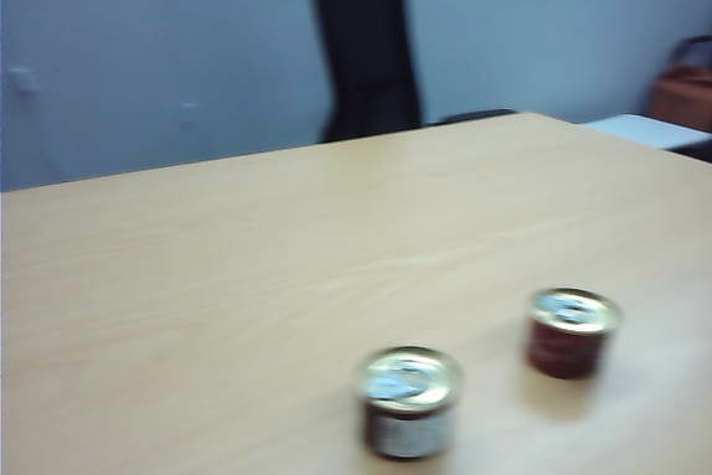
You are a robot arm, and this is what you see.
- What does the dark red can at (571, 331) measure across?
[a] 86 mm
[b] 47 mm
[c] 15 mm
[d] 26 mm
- [b] 47 mm
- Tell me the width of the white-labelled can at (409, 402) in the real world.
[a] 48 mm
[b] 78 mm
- [a] 48 mm
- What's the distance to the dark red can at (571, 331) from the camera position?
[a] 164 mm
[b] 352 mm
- [b] 352 mm
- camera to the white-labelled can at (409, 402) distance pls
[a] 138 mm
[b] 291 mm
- [b] 291 mm
